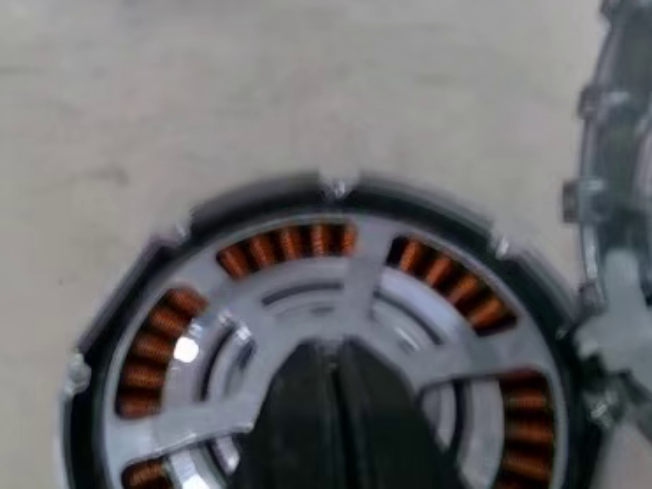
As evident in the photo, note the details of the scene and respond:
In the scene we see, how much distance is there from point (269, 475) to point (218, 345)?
0.043 m

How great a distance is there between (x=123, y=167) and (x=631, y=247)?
0.413ft

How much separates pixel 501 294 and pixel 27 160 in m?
0.136

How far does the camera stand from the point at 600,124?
0.126m

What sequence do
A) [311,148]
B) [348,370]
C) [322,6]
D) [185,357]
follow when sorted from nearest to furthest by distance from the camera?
1. [348,370]
2. [185,357]
3. [311,148]
4. [322,6]

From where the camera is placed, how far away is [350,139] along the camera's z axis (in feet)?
0.633

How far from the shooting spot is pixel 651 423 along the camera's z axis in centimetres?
11.1

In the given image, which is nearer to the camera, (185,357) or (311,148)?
(185,357)

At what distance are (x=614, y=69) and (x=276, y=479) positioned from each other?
0.307 feet

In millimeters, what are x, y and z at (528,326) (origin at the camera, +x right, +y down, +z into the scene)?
(31, 13, 112)

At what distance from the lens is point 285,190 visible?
130 mm

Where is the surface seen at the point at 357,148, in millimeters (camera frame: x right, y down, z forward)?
(8, -26, 190)

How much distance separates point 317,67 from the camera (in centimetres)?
21.0

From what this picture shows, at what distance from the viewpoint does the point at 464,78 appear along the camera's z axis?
208mm

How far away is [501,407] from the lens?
4.27 inches

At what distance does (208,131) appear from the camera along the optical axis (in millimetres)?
195

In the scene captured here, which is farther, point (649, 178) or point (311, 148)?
point (311, 148)

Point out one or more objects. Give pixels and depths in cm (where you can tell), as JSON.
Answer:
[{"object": "spoked rotor", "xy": [278, 342]}, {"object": "motor housing", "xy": [364, 299], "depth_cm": 11.6}]
